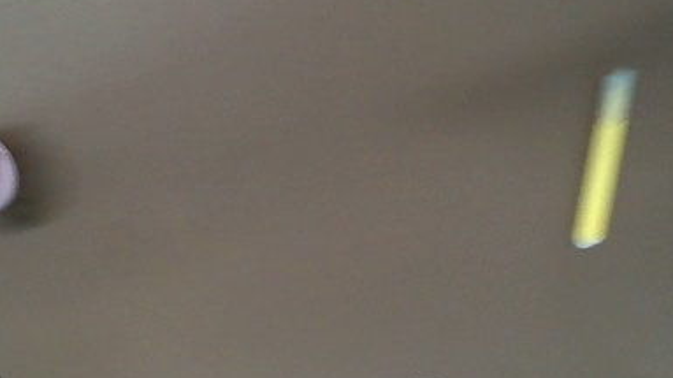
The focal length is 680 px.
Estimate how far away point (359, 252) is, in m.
0.552
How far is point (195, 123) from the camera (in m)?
0.536
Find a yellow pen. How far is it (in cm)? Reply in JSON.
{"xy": [608, 132], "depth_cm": 47.8}
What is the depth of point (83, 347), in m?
0.638
